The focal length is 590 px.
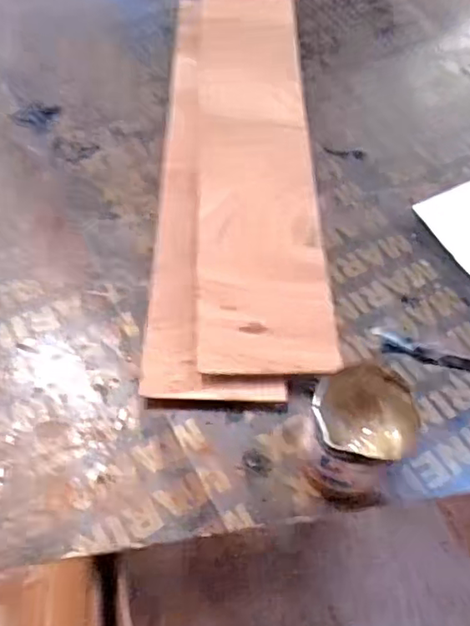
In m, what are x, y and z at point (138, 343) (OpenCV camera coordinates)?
(-0.098, 0.032, 0.600)

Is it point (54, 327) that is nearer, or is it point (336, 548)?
point (54, 327)

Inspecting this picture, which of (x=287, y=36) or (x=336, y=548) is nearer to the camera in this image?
(x=287, y=36)

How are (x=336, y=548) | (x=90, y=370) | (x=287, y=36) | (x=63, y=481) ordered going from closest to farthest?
1. (x=63, y=481)
2. (x=90, y=370)
3. (x=287, y=36)
4. (x=336, y=548)

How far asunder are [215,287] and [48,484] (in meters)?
0.251

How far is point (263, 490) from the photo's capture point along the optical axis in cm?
53.7

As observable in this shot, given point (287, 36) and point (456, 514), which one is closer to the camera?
point (287, 36)

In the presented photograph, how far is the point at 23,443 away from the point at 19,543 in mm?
89

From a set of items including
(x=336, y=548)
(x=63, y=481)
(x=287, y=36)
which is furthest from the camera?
(x=336, y=548)

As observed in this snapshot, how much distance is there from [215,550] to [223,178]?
779mm

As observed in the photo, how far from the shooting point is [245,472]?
1.767ft

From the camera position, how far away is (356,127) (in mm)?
793

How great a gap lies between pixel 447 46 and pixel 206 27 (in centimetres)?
36.8

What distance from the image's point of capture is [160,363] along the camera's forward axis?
0.579 metres

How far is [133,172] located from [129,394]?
0.963ft

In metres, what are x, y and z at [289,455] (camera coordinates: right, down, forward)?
(0.051, 0.135, 0.553)

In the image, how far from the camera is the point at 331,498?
537mm

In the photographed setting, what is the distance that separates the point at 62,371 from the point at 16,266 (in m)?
0.140

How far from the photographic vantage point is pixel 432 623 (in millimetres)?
1154

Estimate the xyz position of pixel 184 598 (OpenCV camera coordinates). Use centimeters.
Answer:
(-9.8, 55.1, 112.7)

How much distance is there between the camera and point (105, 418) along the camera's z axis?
0.560 metres

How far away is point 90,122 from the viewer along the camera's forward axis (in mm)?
775

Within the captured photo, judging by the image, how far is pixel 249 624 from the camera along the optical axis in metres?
1.120
